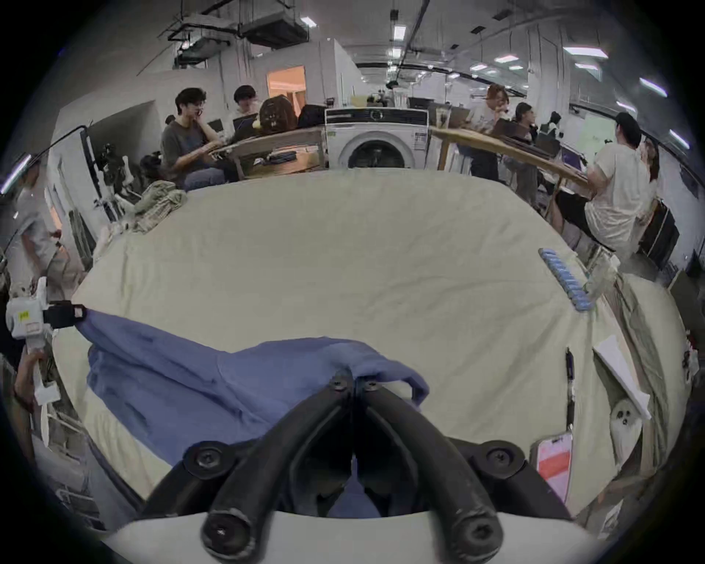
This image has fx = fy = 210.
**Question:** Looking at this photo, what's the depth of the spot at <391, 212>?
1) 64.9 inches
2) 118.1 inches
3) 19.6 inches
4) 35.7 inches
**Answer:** 3

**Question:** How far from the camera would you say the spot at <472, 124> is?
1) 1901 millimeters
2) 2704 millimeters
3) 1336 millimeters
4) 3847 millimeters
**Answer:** 3

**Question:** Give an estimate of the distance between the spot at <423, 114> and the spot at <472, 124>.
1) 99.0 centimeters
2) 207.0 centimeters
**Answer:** 1

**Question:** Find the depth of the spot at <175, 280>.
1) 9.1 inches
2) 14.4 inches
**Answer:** 2

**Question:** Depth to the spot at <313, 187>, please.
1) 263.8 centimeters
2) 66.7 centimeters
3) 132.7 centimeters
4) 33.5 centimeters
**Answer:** 2

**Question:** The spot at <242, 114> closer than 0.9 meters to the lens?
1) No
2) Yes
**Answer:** 1

